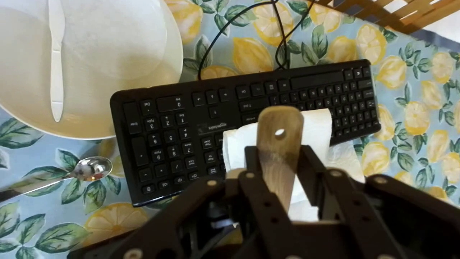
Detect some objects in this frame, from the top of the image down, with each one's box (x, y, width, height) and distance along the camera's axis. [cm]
white plate: [0, 0, 183, 140], 29.4 cm
white plastic knife: [48, 0, 17, 122], 30.5 cm
black keyboard: [110, 60, 271, 146], 31.9 cm
white paper napkin: [223, 109, 141, 112], 39.3 cm
metal spoon: [0, 156, 113, 47], 31.0 cm

